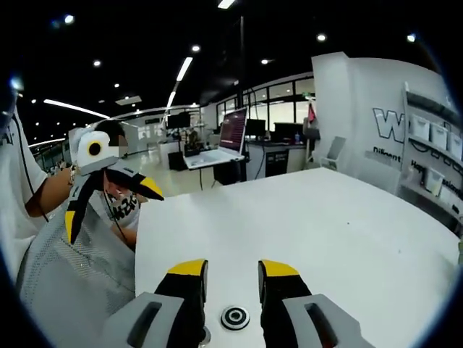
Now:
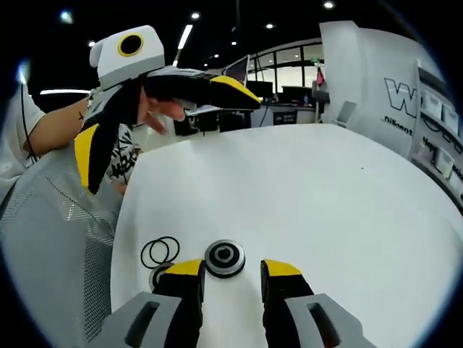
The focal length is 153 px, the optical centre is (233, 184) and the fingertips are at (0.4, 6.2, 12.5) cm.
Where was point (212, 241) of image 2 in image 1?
[225, 306]
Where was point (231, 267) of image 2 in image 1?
[241, 324]
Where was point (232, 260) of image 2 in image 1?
[241, 320]
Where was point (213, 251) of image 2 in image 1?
[227, 313]
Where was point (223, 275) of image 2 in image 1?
[234, 329]
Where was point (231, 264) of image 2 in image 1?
[240, 322]
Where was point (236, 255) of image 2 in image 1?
[244, 316]
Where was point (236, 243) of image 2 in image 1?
[243, 308]
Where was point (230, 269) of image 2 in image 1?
[240, 325]
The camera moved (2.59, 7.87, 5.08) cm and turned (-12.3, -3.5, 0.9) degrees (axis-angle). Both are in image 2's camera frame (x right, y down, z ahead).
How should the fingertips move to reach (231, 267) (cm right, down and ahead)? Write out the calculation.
Same point in image 1: (241, 324)
Lens distortion: too large to triangulate
Depth by eye ≈ 13.3 cm
Right of the camera ≈ -0.1 cm
Down from the camera ≈ 8.1 cm
From the fingertips = (right, down, depth) - fingertips = (-0.1, 8.1, 13.3) - (0.4, 6.2, 12.5) = (-0.5, 1.9, 0.8) cm
Between the fingers? no
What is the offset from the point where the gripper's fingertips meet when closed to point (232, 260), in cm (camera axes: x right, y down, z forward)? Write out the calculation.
Same point in image 1: (241, 320)
Lens distortion: too large to triangulate
Depth by eye ≈ 13.9 cm
Right of the camera ≈ -0.1 cm
Down from the camera ≈ 7.6 cm
From the fingertips = (right, down, depth) - fingertips = (-0.1, 7.6, 13.9) - (0.4, 6.2, 12.5) = (-0.5, 1.4, 1.4) cm
Between the fingers? maybe
